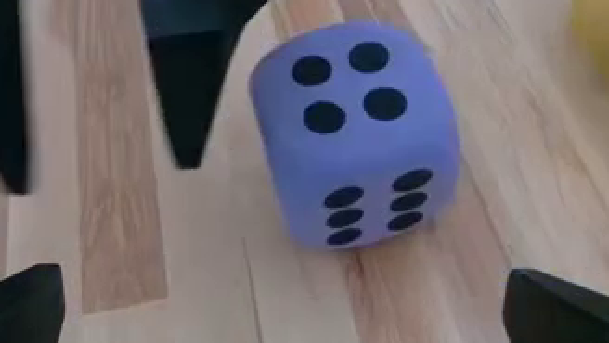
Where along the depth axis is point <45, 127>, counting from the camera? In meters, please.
0.365 m
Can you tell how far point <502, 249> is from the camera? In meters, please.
0.300 m
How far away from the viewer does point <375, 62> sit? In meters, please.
0.263 m
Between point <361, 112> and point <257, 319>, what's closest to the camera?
point <361, 112>
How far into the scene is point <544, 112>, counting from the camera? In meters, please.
0.338 m
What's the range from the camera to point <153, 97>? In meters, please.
0.369 m
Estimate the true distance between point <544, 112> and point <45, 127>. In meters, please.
0.291 m
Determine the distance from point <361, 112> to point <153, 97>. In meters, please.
0.168 m
